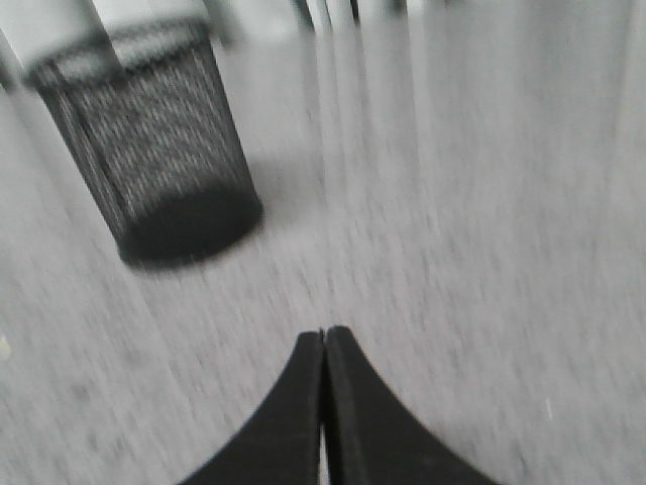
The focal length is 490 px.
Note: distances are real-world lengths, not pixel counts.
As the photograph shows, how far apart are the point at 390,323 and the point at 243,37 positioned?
21.80 inches

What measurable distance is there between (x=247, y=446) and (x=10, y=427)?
6.34 inches

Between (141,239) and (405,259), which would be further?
(141,239)

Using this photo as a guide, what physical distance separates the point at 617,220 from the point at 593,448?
112mm

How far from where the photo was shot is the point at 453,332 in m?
0.183

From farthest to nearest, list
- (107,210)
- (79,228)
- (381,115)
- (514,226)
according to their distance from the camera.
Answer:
(381,115) > (79,228) > (107,210) > (514,226)

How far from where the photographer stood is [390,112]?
36.3cm

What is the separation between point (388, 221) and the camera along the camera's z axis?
0.248m

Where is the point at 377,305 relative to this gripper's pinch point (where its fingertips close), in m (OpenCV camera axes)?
(0.020, -0.002, 0.085)

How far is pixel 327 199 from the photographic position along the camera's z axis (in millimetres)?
278

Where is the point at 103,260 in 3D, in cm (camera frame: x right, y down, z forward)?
(-12.1, 1.5, 26.9)

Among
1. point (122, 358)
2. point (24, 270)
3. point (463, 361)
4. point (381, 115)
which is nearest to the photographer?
point (463, 361)

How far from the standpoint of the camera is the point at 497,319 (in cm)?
18.5

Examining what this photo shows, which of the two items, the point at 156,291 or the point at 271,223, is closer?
the point at 156,291

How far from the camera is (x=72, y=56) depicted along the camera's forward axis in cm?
25.4

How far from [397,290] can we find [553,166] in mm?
121

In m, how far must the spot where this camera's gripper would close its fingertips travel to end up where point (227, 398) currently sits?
0.076

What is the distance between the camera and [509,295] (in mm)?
193

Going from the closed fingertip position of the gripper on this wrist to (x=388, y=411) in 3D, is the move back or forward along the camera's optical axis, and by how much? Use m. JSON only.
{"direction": "back", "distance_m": 0.039}

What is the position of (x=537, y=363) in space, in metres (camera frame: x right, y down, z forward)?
(0.070, 0.044, 0.167)

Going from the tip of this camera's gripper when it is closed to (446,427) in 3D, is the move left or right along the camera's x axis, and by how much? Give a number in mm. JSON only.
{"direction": "right", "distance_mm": 36}

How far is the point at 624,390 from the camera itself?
0.503ft

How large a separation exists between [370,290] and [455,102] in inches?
7.93

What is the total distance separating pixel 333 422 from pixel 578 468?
0.088m

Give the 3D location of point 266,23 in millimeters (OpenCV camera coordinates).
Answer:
(-77, -267, 638)

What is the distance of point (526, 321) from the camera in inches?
7.13

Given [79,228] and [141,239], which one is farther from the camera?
[79,228]
